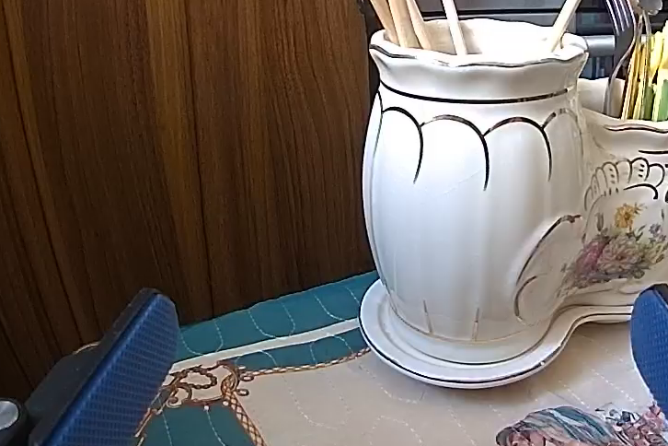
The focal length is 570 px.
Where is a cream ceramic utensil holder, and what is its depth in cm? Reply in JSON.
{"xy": [510, 205], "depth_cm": 19.4}
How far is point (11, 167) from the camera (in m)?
0.395
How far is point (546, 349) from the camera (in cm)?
23.2
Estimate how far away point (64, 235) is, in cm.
42.9
